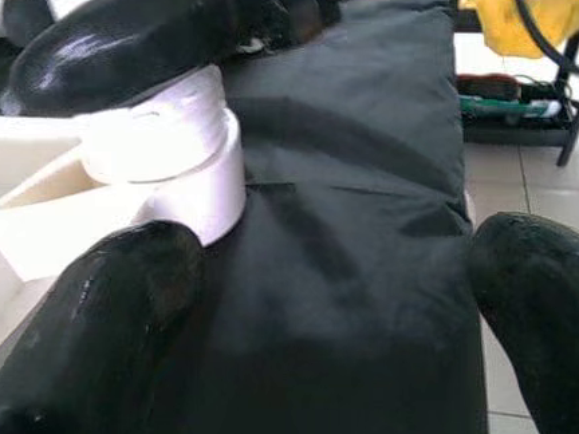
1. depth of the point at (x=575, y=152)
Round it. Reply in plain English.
Approximately 1.01 m.
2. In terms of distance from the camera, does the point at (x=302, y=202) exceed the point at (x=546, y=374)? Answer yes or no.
yes
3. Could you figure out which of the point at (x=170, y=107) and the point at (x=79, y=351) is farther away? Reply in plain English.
The point at (x=170, y=107) is further.
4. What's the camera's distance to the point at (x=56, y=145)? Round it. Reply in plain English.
I'd say 0.20 m.
